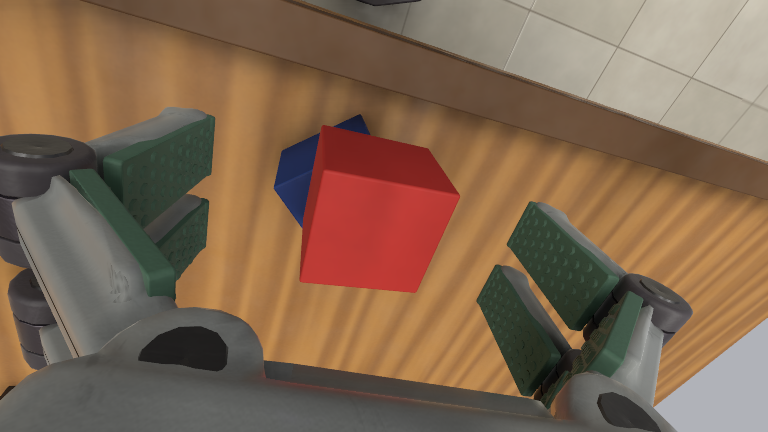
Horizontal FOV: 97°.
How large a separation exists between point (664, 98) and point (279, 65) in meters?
1.709

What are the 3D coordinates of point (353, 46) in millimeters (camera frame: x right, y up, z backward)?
(-24, 134, -271)

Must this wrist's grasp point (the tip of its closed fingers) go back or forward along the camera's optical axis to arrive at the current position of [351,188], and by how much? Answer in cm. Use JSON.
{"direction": "forward", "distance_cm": 7.5}

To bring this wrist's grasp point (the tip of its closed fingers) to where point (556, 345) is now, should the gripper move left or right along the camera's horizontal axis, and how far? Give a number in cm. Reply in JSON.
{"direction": "right", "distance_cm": 6.2}

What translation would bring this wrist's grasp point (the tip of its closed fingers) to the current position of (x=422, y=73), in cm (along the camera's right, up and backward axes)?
(3.9, 12.4, -16.2)

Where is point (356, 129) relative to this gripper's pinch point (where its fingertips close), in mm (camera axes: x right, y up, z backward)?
(-19, 81, -181)

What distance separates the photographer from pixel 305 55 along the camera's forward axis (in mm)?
269

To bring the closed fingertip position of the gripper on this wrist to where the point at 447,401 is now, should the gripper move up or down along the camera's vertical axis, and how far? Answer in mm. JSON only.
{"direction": "down", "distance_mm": 21}

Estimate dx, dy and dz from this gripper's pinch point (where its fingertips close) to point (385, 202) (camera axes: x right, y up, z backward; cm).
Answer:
(0.7, 1.1, -8.5)

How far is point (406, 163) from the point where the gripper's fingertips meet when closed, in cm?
12.0

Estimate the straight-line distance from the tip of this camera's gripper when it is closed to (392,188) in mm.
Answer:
83

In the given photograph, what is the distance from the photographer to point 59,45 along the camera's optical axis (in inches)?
10.73

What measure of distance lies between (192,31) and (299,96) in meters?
0.098

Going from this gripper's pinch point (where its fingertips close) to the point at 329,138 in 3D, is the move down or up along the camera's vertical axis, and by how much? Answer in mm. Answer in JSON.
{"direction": "up", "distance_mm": 57}

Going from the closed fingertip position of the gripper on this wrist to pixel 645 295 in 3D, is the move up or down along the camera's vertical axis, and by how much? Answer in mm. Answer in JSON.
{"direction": "down", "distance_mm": 17}

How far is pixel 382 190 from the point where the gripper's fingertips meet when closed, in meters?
0.082

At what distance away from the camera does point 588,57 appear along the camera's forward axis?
126.5cm

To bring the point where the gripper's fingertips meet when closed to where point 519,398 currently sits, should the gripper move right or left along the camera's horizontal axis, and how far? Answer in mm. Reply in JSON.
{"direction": "right", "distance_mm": 26}

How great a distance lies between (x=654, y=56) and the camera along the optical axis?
130.4cm

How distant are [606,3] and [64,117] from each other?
4.936 feet
